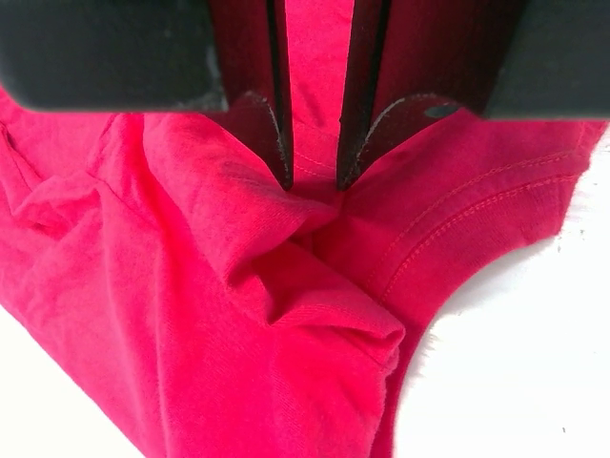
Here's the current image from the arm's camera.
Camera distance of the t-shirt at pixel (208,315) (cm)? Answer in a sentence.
It's 14.2 centimetres away.
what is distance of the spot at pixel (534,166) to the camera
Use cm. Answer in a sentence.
The spot at pixel (534,166) sits about 12.1 centimetres away.
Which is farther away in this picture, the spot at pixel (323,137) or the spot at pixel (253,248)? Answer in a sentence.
The spot at pixel (323,137) is more distant.
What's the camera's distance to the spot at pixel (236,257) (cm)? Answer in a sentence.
I'd estimate 11.2 centimetres.
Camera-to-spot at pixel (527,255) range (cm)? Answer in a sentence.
It's about 12.5 centimetres away.
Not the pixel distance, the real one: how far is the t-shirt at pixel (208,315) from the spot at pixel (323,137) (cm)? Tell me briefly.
~9.0 centimetres
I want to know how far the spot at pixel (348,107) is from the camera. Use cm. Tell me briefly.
Roughly 12.2 centimetres.
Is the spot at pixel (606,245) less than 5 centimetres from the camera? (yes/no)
no
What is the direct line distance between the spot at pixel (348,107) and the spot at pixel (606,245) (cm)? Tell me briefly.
Roughly 9.3 centimetres in a straight line.
